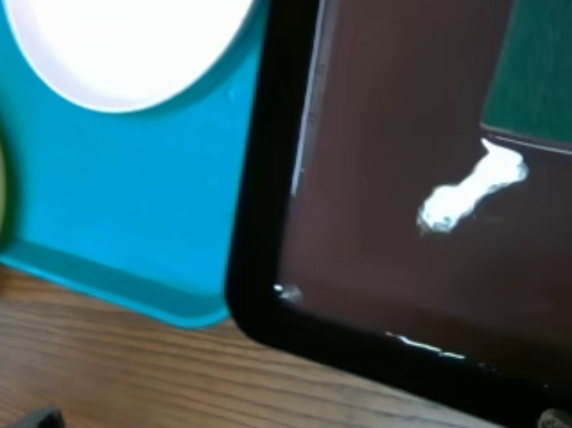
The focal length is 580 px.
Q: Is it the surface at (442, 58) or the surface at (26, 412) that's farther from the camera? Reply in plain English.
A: Of the surface at (442, 58) and the surface at (26, 412), the one farther from the camera is the surface at (26, 412).
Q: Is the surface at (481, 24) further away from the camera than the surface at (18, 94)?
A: no
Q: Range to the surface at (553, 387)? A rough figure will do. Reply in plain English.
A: From where the picture was taken, the surface at (553, 387) is about 10 inches away.
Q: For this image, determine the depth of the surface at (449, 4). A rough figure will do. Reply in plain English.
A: In camera coordinates, the surface at (449, 4) has a depth of 10 inches.
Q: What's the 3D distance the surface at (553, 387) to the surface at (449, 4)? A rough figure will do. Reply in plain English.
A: The Euclidean distance from the surface at (553, 387) to the surface at (449, 4) measures 7 inches.
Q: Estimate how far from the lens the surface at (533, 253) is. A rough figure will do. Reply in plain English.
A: In camera coordinates, the surface at (533, 253) has a depth of 10 inches.
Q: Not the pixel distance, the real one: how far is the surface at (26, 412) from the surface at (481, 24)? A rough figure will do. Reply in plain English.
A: From the surface at (26, 412) to the surface at (481, 24) it is 15 inches.
